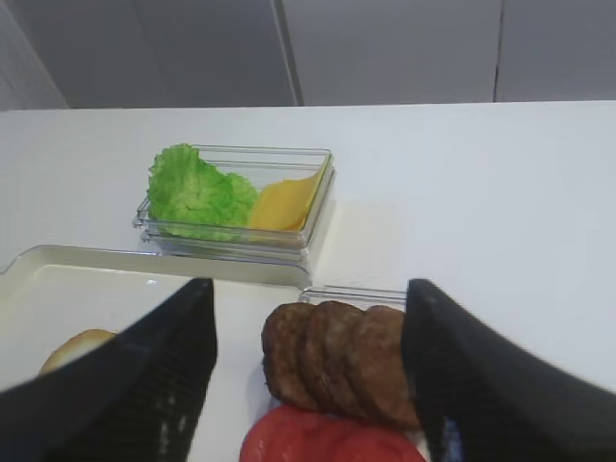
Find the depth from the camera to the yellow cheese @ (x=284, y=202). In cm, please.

~53cm

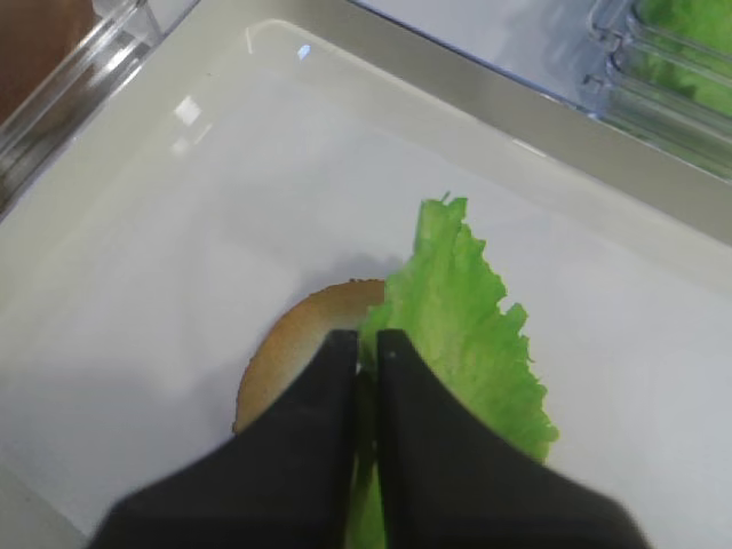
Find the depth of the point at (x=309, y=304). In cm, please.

~21cm

